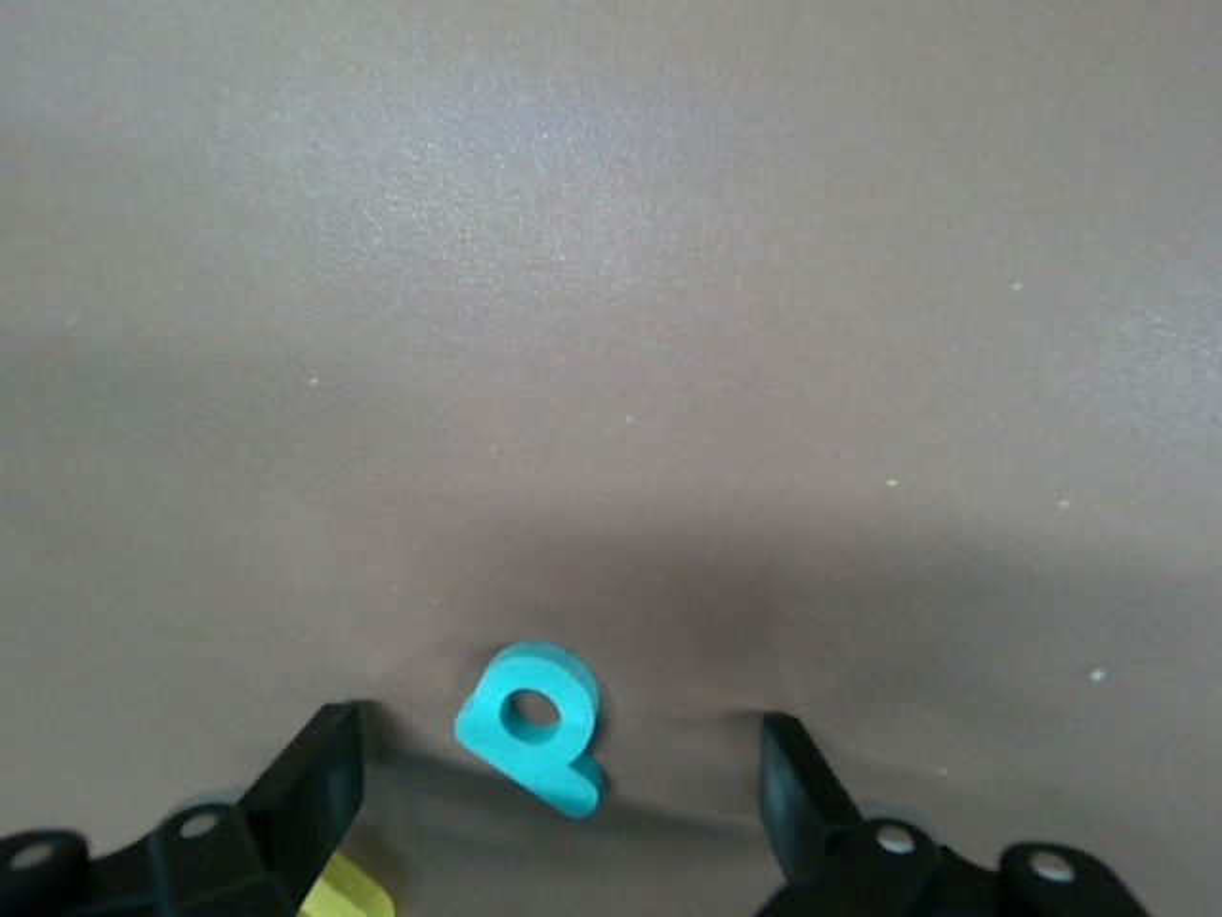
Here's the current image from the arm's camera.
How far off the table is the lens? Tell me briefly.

The lens's height over the table is 14.2cm.

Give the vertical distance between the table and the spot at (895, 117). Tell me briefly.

Measured up from the table, the spot at (895, 117) is at 0.0cm.

